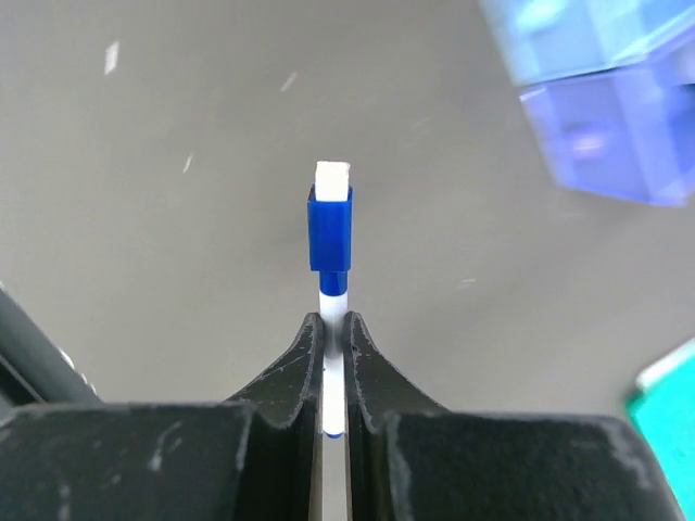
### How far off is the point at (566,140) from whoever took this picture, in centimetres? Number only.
26

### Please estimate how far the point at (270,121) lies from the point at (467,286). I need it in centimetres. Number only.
17

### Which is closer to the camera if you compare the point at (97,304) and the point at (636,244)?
point at (97,304)

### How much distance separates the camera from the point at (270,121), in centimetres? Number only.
24

